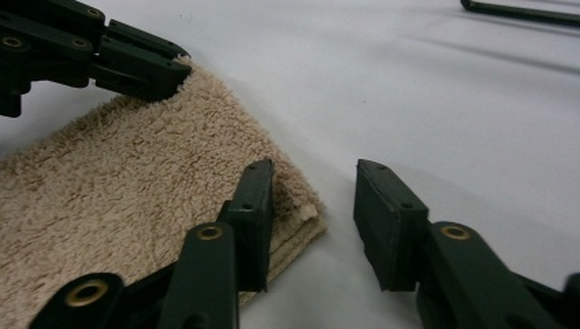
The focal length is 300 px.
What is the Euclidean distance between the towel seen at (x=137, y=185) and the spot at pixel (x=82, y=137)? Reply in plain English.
They're about 5.8 centimetres apart.

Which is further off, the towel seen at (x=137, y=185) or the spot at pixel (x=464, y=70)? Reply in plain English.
I think the spot at pixel (x=464, y=70).

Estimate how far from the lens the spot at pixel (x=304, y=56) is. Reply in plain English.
The camera is 16.1 centimetres from the spot at pixel (x=304, y=56).

